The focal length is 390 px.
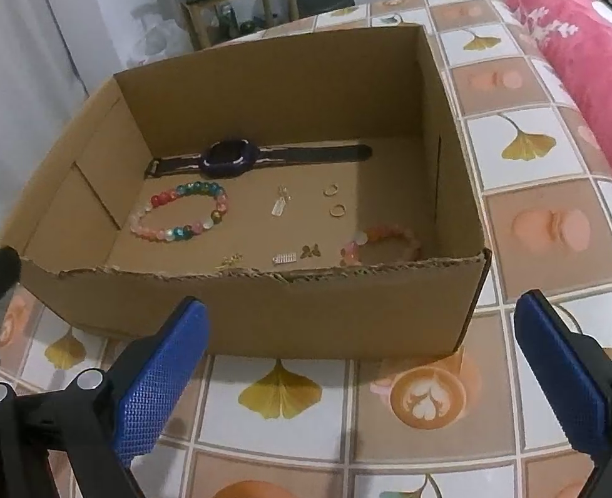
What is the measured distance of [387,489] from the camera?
7.21 inches

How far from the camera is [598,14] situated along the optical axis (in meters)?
0.359

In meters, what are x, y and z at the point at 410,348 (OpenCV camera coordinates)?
(0.058, 0.058, 0.211)

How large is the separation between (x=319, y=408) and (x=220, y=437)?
0.066m

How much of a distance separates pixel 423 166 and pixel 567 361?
0.862 ft

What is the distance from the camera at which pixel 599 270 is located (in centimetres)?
20.7

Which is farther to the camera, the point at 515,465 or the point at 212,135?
the point at 212,135

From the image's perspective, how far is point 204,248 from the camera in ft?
1.014

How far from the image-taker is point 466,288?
14.9 centimetres

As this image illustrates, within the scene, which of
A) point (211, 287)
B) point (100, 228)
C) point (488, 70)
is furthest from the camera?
point (488, 70)

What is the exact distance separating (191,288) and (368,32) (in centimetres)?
23.2

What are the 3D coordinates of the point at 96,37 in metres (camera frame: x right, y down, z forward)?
(-0.954, -0.859, 1.312)

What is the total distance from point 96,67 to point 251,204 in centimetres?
163.7

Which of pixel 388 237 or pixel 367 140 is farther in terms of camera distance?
pixel 367 140

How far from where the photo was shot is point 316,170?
336 mm

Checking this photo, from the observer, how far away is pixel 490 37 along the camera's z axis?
1.280 ft

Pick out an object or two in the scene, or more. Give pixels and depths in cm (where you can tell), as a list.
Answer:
- open cardboard box (300, 312): 17.7 cm
- multicoloured bead bracelet (178, 210)
- pink bead bracelet (378, 244)
- dark watch (232, 156): 34.8 cm
- table (539, 217): 24.7 cm

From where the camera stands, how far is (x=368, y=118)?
330 mm
